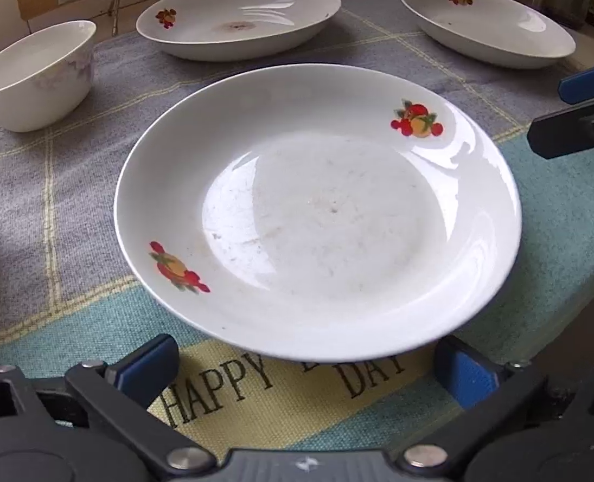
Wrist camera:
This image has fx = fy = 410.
| the cloth at (57, 204) depth value | 207 mm |
| distance camera to pixel (264, 168) | 209 mm |
| pixel (581, 38)/pixel (331, 282) closer to camera | pixel (331, 282) |
| range the cloth at (57, 204) to pixel (203, 119) | 100 mm |
| pixel (451, 123) distance from viewpoint | 200 mm |
| pixel (413, 168) distance from viewpoint | 209 mm |
| camera depth of pixel (203, 119) | 209 mm |
| pixel (264, 168) to pixel (413, 168) straight line | 79 mm |
